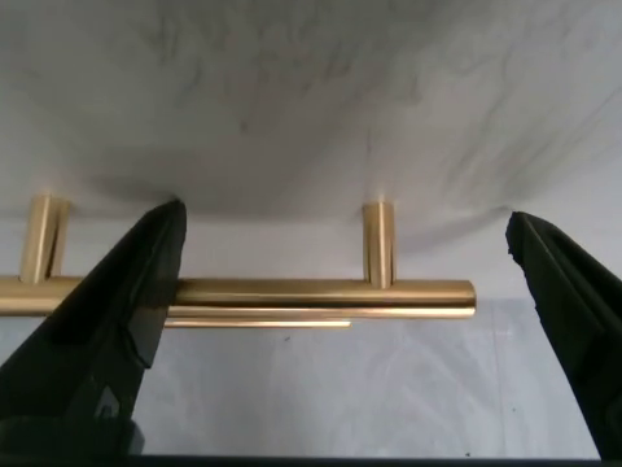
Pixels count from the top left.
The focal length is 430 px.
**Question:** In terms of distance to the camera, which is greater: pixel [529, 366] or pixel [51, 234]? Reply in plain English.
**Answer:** Pixel [529, 366], I'd say.

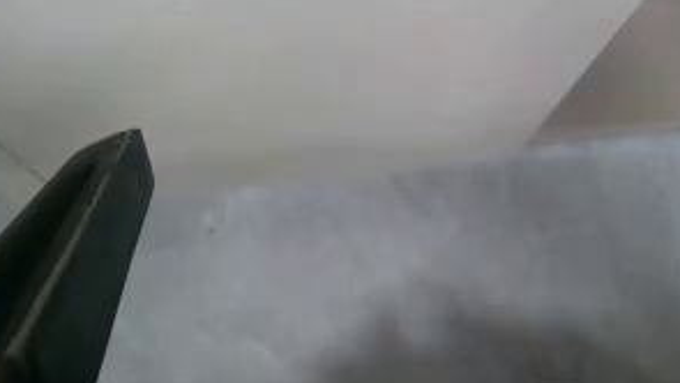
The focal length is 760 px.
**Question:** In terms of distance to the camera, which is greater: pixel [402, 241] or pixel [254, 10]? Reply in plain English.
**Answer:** Pixel [402, 241], I'd say.

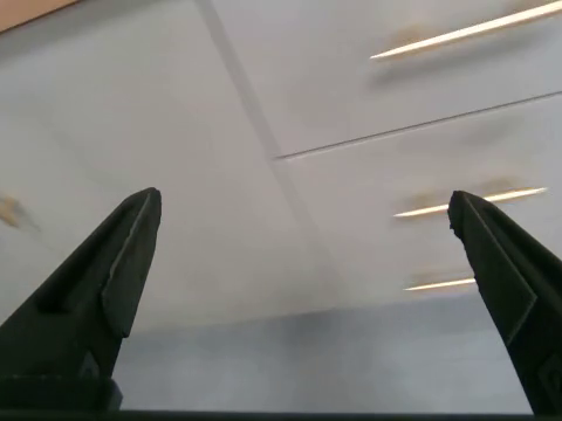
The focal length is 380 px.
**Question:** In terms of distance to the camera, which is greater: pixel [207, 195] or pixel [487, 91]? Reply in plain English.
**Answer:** Pixel [207, 195], I'd say.

